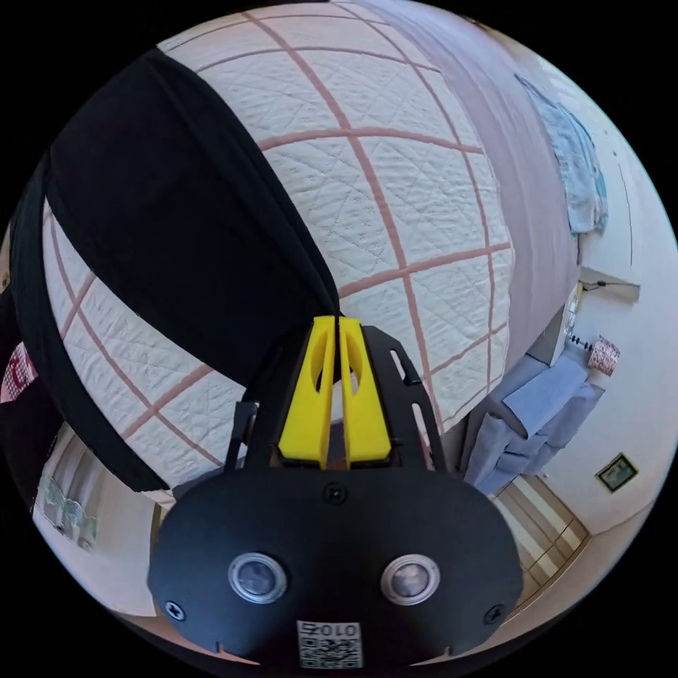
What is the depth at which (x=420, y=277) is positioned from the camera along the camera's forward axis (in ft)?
0.727

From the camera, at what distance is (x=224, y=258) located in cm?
15.1

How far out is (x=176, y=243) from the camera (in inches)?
5.03

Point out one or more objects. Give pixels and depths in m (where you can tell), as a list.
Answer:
- quilt (424, 197): 0.179 m
- lamp (604, 353)
- pants (176, 233): 0.124 m
- blue sofa (544, 417)

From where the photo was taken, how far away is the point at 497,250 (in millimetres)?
243

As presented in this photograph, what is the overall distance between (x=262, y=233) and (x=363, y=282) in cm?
11.1

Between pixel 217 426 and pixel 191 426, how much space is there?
0.039 meters

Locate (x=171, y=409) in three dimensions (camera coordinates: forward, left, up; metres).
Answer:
(0.189, 0.213, -0.080)

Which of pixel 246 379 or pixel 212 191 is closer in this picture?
pixel 212 191

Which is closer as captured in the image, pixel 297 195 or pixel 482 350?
pixel 297 195

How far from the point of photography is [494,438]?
38.45 inches

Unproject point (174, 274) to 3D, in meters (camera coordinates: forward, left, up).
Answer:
(0.139, 0.154, 0.066)

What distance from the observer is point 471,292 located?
25.9 centimetres

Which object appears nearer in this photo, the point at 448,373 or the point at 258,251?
the point at 258,251

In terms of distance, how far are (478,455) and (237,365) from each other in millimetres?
1755

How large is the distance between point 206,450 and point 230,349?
17.9cm

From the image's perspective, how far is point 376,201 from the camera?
0.169 m

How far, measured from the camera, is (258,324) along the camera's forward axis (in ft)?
0.616
